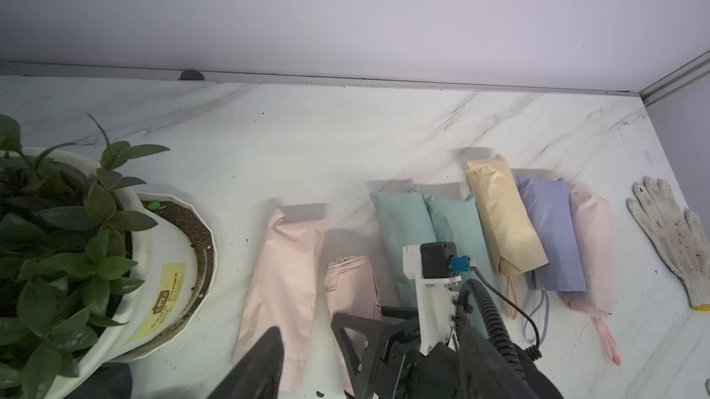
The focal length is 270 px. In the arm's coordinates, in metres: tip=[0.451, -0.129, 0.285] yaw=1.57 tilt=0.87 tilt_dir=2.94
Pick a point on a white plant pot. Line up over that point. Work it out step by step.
White plant pot: at (166, 252)
Going straight down, the gripper lands at: (329, 316)
Error right in the picture: about -0.152 m
Error up in the picture: about 0.053 m
Picture right, in the arm's axes = (cos(yaw), sin(yaw)) = (cos(1.57), sin(1.57)) = (0.001, 1.000)
Picture up, in the arm's axes = (-sin(yaw), cos(yaw)) = (-1.000, 0.001)
Move = error right * picture right + error up * picture up = -0.152 * (0.001, 1.000) + 0.053 * (-1.000, 0.001) = (-0.053, -0.152) m
New position = tip + move = (0.451, -0.129) + (-0.053, -0.152) = (0.398, -0.281) m
Length of the move = sqrt((-0.053)^2 + (-0.152)^2) = 0.161 m
Already lined up (within 0.02 m)? 0.161 >= 0.02, so no
